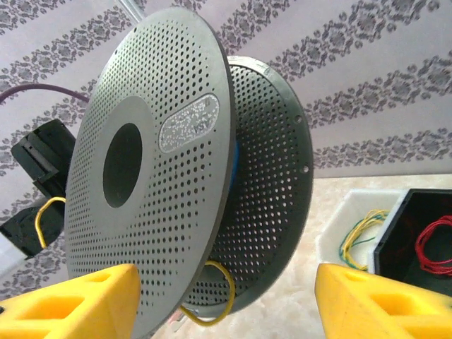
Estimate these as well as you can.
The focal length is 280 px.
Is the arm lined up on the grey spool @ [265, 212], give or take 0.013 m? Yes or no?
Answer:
no
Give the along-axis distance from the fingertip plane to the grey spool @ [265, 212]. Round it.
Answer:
roughly 7 cm
